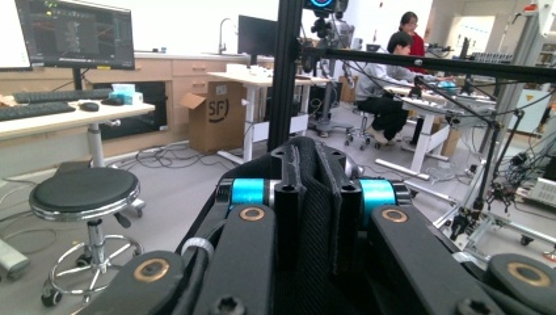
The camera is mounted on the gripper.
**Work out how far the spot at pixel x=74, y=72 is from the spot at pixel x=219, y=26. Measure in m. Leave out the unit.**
2.09

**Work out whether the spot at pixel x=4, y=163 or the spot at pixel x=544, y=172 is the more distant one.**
spot at pixel x=544, y=172

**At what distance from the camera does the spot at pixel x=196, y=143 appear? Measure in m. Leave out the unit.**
2.67

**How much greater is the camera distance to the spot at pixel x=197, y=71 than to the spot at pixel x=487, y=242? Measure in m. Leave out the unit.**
1.00

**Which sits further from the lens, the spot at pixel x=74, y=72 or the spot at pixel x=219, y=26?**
spot at pixel x=219, y=26

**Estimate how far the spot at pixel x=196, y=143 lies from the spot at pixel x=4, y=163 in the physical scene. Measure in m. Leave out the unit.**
1.45

